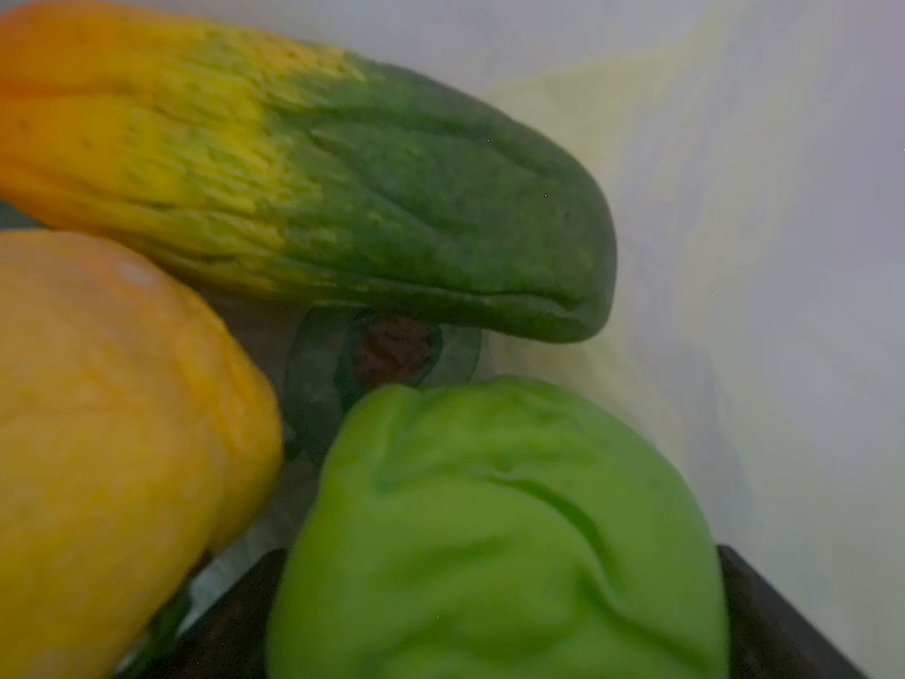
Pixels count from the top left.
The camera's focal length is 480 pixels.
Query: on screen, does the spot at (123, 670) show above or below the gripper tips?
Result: Below
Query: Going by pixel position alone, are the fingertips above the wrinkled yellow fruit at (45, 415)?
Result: No
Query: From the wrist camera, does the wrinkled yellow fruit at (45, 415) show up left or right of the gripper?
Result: Left
